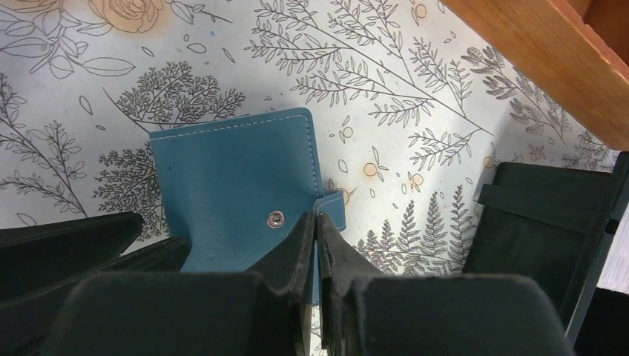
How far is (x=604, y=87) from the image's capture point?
18.8 cm

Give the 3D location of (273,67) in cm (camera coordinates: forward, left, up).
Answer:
(16.7, 2.3, 5.9)

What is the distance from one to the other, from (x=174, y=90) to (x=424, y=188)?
0.507ft

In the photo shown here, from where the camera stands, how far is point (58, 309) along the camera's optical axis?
86 millimetres

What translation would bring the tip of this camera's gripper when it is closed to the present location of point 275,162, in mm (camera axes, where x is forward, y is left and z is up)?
(3, 19, 27)

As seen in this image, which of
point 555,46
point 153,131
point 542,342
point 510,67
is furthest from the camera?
point 510,67

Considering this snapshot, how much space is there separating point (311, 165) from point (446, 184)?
103 mm

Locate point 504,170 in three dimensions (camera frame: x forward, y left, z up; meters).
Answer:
(0.214, -0.125, 0.008)

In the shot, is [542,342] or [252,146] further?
[252,146]

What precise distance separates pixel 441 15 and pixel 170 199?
183 mm

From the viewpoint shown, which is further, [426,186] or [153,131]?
[426,186]

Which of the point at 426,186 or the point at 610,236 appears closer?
the point at 610,236

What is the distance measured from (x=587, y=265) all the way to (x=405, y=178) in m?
0.097

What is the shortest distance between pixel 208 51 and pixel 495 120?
7.22 inches

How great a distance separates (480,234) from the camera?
220 mm

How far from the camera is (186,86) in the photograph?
15.6 cm

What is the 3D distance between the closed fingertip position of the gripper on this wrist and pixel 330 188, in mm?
41

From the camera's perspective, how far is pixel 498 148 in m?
0.217

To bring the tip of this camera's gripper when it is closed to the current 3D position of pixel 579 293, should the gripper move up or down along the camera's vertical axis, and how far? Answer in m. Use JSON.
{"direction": "down", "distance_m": 0.033}

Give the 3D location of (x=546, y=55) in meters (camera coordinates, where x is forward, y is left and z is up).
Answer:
(0.186, -0.134, 0.074)

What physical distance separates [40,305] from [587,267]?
0.679 ft

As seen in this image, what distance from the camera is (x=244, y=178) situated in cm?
15.1

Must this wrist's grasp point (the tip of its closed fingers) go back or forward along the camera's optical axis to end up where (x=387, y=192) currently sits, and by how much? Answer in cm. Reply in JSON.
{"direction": "forward", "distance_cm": 4.8}

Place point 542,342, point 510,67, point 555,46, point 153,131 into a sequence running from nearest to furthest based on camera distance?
point 542,342
point 153,131
point 555,46
point 510,67

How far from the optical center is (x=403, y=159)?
7.76 inches

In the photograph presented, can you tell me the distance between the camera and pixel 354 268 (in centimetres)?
8.4

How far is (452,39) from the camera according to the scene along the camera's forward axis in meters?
0.194
